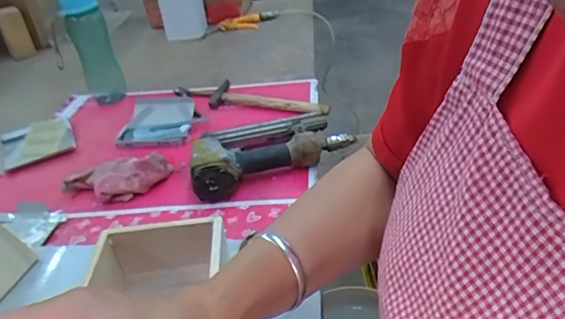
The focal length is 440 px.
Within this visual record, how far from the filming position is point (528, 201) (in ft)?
0.629

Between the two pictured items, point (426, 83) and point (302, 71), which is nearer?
point (426, 83)

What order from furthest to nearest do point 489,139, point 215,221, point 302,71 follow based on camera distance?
point 302,71
point 215,221
point 489,139

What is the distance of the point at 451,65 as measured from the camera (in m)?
0.269

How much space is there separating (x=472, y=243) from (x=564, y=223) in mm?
42

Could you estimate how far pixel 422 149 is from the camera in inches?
10.77

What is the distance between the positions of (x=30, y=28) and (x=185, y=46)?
0.512m

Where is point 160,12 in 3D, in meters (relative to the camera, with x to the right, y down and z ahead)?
(-0.357, -0.428, 1.293)

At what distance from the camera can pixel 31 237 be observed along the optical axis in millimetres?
634

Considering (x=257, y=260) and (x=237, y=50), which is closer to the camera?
(x=257, y=260)

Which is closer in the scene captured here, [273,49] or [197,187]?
[197,187]

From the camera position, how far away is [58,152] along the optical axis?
2.676 ft

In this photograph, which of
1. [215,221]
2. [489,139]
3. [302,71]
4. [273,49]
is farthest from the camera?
[273,49]

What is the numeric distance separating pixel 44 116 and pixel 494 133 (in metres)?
1.525

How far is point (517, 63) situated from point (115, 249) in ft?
1.341

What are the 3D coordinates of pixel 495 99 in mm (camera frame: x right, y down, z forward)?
(104, -29, 216)

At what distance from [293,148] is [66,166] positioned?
0.439m

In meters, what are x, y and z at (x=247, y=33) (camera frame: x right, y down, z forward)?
(-0.104, -0.374, 1.319)

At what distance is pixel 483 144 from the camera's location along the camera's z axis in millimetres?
215

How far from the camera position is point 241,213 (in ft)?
2.018

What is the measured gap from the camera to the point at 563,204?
177mm

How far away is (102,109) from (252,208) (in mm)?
536

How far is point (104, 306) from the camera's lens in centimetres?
24.6
